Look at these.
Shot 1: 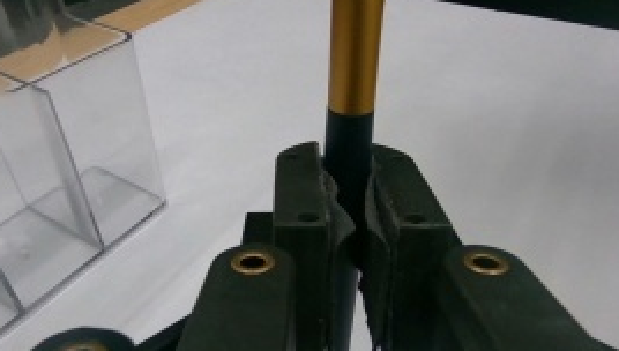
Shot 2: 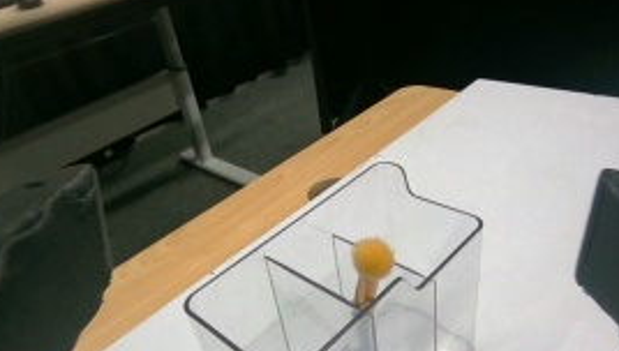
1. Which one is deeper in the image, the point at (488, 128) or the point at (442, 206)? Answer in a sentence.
Out of the point at (442, 206) and the point at (488, 128), the one further from the camera is the point at (488, 128).
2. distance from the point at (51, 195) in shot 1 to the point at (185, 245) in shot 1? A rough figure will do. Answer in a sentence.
Between the point at (51, 195) in shot 1 and the point at (185, 245) in shot 1, the distance is 62 millimeters.
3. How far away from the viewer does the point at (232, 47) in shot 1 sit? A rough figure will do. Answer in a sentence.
The point at (232, 47) in shot 1 appears at a camera distance of 409 millimeters.
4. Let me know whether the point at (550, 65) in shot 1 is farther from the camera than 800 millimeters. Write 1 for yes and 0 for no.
0
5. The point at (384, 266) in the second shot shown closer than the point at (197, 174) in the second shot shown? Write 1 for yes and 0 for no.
1
